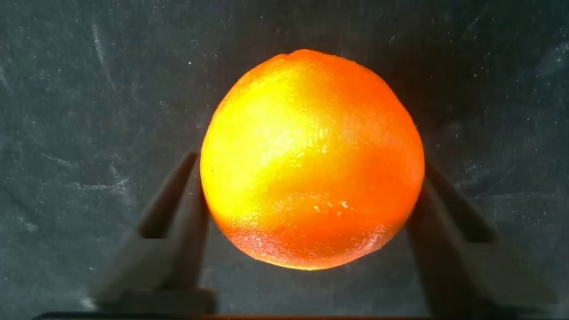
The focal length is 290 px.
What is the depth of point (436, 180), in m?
0.10
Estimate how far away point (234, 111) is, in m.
0.08
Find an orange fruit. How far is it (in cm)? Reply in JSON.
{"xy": [313, 164], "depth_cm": 7.5}
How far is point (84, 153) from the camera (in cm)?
13.0
